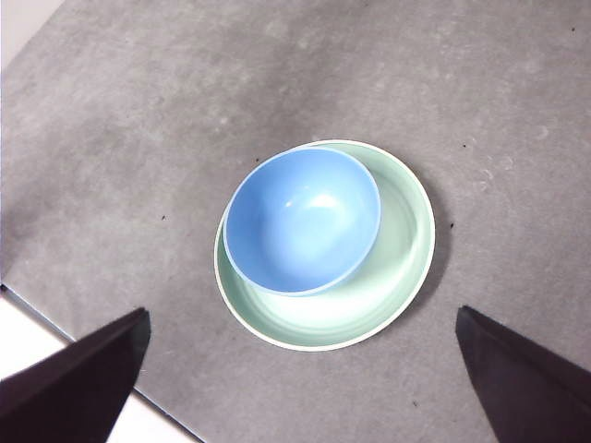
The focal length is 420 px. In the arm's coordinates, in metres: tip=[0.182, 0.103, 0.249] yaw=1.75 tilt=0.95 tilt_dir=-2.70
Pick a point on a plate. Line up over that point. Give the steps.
Plate: pixel (333, 318)
Spot straight below the gripper: (406, 408)
Gap right in the picture ≈ -0.051 m
Gap up in the picture ≈ 0.070 m
Picture right, in the arm's axes = (cos(yaw), sin(yaw)) = (cos(1.75), sin(1.75)) = (-0.178, 0.984)
Picture up, in the arm's axes = (-sin(yaw), cos(yaw)) = (-0.984, -0.178)
Move = gap right * picture right + gap up * picture up = -0.051 * (-0.178, 0.984) + 0.070 * (-0.984, -0.178) = (-0.060, -0.063) m
New position = tip + move = (0.182, 0.103) + (-0.060, -0.063) = (0.122, 0.040) m
Distance to move = sqrt((-0.060)^2 + (-0.063)^2) = 0.087 m
Already lined up (within 0.02 m)? 0.087 >= 0.02, so no
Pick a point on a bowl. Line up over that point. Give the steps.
Bowl: pixel (305, 212)
Spot straight below the gripper: (406, 408)
Gap right in the picture ≈ -0.074 m
Gap up in the picture ≈ 0.174 m
Picture right, in the arm's axes = (cos(yaw), sin(yaw)) = (cos(1.75), sin(1.75)) = (-0.178, 0.984)
Picture up, in the arm's axes = (-sin(yaw), cos(yaw)) = (-0.984, -0.178)
Move = gap right * picture right + gap up * picture up = -0.074 * (-0.178, 0.984) + 0.174 * (-0.984, -0.178) = (-0.158, -0.104) m
New position = tip + move = (0.182, 0.103) + (-0.158, -0.104) = (0.024, -0.001) m
Distance to move = sqrt((-0.158)^2 + (-0.104)^2) = 0.189 m
Already lined up (within 0.02 m)? 0.189 >= 0.02, so no
